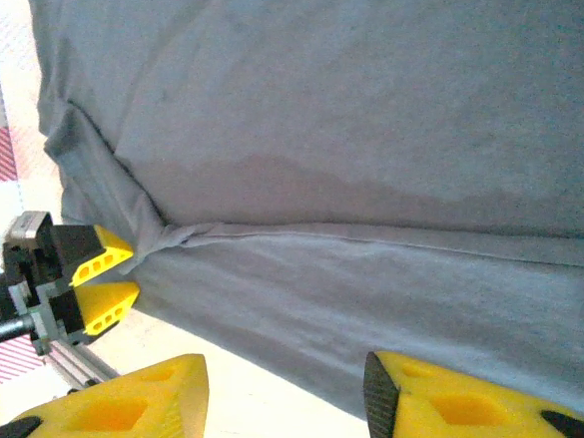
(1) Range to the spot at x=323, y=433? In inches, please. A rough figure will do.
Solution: 11 in.
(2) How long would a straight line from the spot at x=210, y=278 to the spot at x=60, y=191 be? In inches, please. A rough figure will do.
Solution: 12 in.
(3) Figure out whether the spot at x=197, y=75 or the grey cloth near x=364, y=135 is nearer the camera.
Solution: The grey cloth near x=364, y=135.
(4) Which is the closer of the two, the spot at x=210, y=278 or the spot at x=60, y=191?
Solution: The spot at x=210, y=278.
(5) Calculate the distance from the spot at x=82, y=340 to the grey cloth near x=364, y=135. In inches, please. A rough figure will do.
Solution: 12 in.
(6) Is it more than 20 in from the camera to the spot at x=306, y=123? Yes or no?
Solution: No.
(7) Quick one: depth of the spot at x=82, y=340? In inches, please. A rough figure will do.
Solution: 14 in.
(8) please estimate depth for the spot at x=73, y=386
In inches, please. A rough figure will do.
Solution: 24 in.
